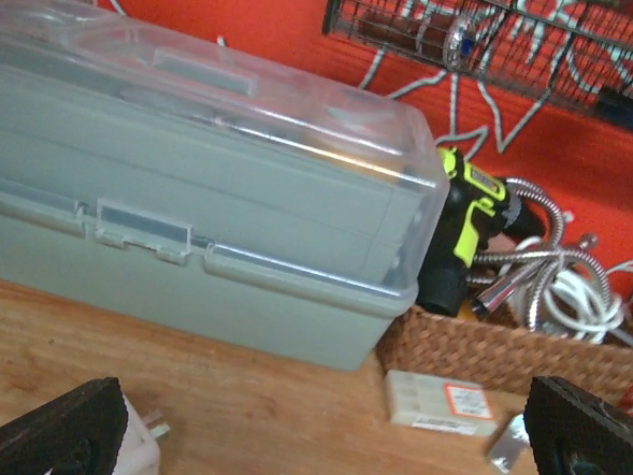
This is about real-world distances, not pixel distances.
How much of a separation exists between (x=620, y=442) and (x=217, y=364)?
34.2cm

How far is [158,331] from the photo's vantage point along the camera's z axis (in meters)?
0.38

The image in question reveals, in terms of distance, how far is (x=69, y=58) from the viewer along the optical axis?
28.4 centimetres

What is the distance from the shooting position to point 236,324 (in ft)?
1.18

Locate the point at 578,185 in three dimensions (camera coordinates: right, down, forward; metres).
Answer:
(0.324, -0.064, 0.512)

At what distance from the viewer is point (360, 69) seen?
47.7 cm

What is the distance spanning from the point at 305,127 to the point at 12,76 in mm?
195

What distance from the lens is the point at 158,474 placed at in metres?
0.26

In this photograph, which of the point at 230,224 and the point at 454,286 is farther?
the point at 454,286

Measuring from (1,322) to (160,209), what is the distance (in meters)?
0.18

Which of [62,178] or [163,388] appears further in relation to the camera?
[163,388]

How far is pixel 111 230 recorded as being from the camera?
0.31 m

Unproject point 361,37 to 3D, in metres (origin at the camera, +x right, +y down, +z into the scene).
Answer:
(0.036, -0.161, 0.340)

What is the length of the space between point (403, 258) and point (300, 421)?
0.16m

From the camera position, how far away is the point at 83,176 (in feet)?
1.01

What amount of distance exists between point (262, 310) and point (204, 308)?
51 mm

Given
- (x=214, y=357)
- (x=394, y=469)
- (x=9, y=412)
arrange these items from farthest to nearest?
(x=214, y=357) → (x=394, y=469) → (x=9, y=412)

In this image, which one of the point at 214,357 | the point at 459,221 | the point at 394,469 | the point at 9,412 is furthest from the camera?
the point at 459,221

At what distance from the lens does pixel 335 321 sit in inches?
13.55

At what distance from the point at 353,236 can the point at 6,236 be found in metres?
0.28

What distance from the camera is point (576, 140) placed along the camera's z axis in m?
0.49

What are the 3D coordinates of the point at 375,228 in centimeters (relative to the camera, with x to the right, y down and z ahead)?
(4.3, -0.7, 30.8)
